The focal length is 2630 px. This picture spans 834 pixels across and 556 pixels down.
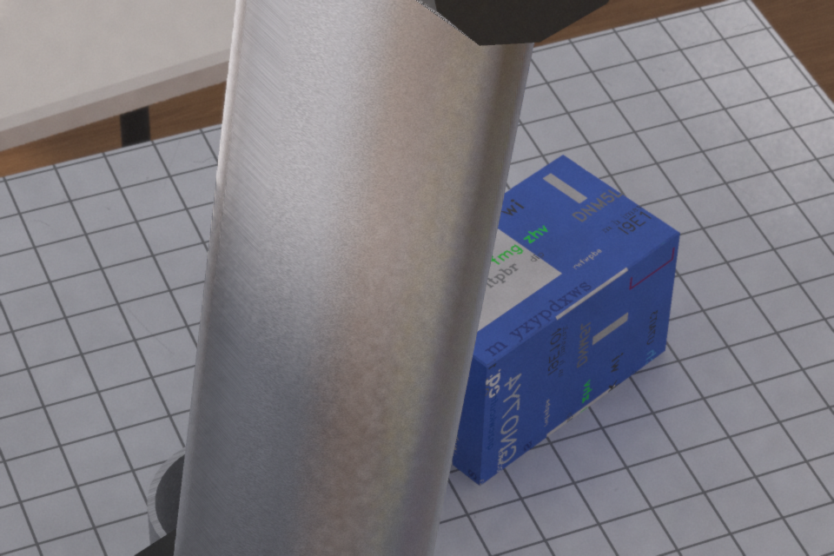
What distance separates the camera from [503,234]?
1156 millimetres

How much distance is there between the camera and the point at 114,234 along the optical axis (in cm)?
126.0

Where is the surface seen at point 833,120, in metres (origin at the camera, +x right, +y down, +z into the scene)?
(0.211, -0.080, 1.334)

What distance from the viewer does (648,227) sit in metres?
1.161

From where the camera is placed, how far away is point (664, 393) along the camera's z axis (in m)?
1.193

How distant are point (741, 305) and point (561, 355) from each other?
133mm

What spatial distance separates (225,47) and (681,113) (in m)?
0.658

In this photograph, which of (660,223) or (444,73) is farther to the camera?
(660,223)

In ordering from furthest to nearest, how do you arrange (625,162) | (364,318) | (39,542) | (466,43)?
(625,162), (39,542), (364,318), (466,43)

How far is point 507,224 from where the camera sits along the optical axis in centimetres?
116.0

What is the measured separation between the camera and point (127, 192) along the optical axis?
1282 millimetres

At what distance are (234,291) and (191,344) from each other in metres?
0.452

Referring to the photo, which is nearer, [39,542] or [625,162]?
[39,542]

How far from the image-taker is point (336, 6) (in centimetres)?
68.5

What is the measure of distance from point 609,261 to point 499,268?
4.8 centimetres

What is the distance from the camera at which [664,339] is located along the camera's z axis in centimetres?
120.4

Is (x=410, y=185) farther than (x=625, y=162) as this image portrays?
No

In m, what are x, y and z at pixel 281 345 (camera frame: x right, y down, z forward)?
(-0.039, 0.019, 0.757)

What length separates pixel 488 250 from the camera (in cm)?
76.7

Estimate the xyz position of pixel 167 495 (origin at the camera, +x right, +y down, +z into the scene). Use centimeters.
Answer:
(-9.9, 8.7, 104.5)

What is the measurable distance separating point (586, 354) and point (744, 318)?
108 millimetres

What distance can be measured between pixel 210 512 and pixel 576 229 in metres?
0.383

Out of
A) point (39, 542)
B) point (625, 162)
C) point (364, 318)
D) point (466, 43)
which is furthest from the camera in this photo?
point (625, 162)
